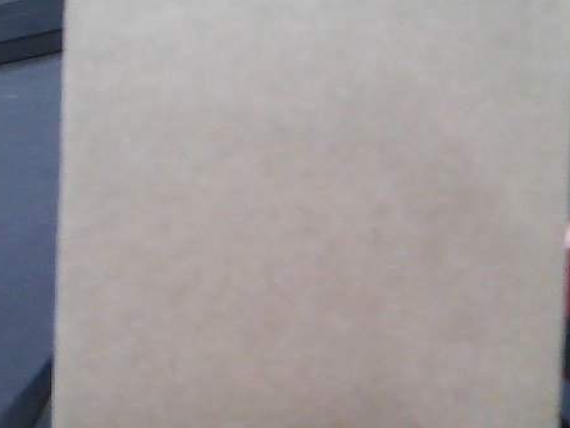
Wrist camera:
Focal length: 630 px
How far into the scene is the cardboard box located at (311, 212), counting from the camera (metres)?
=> Close to 0.071 m.
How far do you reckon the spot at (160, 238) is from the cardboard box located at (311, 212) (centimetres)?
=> I'd say 1.7 cm.
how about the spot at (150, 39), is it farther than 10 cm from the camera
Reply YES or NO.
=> NO
